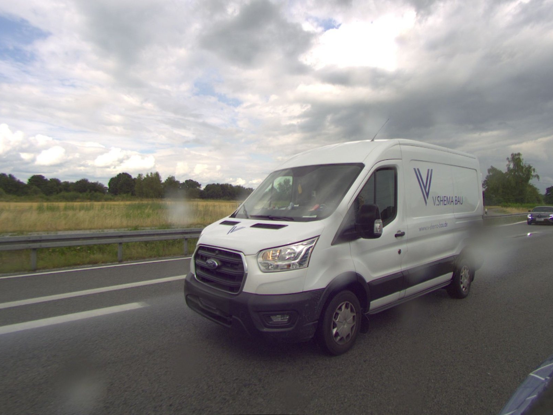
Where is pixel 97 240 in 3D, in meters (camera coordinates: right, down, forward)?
(-4.71, 0.83, 8.89)

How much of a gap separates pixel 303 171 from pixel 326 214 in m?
1.51

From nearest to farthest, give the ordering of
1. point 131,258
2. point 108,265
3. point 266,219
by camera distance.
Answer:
point 266,219 < point 108,265 < point 131,258

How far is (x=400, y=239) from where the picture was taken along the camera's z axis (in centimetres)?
423

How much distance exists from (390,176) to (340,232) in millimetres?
1588

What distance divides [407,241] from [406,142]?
123 cm

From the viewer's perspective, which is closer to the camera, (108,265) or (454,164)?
(454,164)

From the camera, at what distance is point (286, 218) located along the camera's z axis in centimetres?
410

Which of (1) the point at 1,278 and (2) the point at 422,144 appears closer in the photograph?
(2) the point at 422,144

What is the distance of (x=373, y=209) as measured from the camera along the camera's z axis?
12.3 ft

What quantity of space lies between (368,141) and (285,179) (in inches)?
53.3

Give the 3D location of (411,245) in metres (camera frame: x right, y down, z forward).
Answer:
(1.72, 0.46, 4.41)

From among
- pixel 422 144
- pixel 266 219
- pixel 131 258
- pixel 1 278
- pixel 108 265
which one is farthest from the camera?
pixel 131 258

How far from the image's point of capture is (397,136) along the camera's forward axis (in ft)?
14.7

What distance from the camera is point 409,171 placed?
4493mm

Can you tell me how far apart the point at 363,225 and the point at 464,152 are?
3.26 meters

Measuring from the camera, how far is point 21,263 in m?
9.17

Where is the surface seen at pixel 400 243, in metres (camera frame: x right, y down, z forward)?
(1.51, 0.42, 4.22)

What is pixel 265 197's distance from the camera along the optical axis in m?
5.13

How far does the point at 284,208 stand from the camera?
4679 millimetres

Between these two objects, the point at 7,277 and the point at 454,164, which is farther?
the point at 7,277

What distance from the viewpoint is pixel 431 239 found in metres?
4.79

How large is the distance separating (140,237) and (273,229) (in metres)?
7.04
